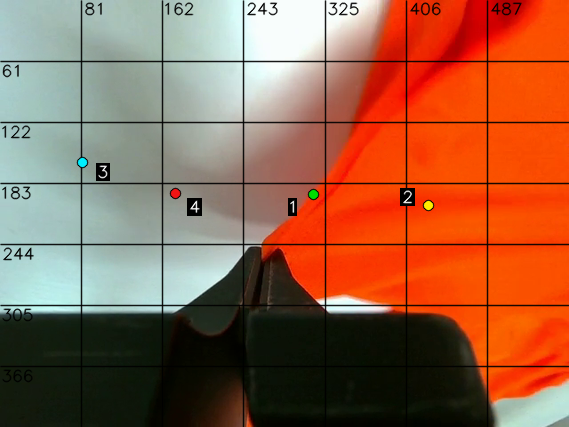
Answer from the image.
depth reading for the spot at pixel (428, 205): 20.4 centimeters
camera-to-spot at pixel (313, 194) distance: 19.4 centimeters
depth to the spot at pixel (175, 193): 18.0 centimeters
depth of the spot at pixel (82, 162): 15.9 centimeters
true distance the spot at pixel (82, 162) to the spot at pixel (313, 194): 11.6 centimeters
